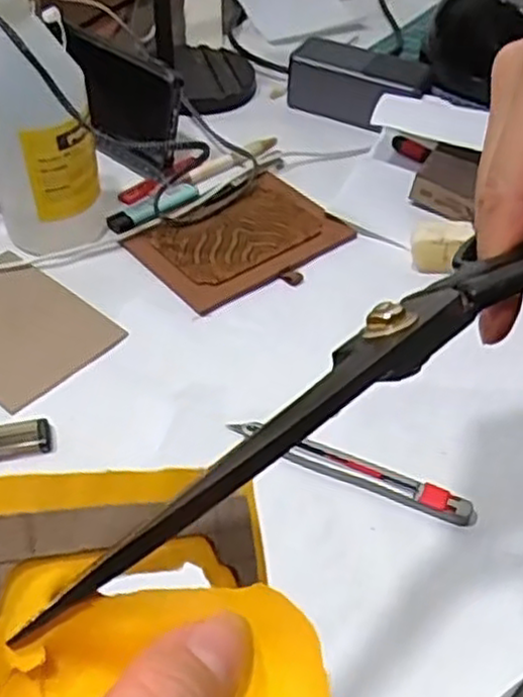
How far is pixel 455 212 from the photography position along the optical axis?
2.033 ft

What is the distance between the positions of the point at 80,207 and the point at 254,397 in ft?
0.689

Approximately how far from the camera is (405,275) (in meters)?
0.576

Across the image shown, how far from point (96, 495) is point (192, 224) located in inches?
18.50

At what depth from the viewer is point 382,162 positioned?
0.687m

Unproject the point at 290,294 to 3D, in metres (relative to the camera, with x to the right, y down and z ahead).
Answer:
(0.021, -0.039, 0.550)

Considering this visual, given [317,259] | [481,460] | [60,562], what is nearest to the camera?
[60,562]

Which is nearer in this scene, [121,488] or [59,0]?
[121,488]

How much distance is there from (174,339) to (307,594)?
209 mm

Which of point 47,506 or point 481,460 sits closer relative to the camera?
point 47,506

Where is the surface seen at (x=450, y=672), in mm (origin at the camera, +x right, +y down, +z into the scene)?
(91, 156, 338)

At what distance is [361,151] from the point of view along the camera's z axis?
70.3 cm

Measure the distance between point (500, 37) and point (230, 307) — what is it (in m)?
0.443

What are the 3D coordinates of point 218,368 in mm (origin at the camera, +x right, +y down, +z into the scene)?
(-29, 14, 491)

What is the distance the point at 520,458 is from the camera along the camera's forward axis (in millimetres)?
442

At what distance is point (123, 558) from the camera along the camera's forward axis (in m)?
0.130

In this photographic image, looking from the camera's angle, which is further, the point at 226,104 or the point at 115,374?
the point at 226,104

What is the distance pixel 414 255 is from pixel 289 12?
0.495 meters

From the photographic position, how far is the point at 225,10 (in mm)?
920

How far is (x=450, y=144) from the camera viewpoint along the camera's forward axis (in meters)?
0.631

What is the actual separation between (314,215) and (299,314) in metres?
0.113

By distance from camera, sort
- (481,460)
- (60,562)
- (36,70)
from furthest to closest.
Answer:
1. (36,70)
2. (481,460)
3. (60,562)

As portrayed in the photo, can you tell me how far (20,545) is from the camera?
0.129 m
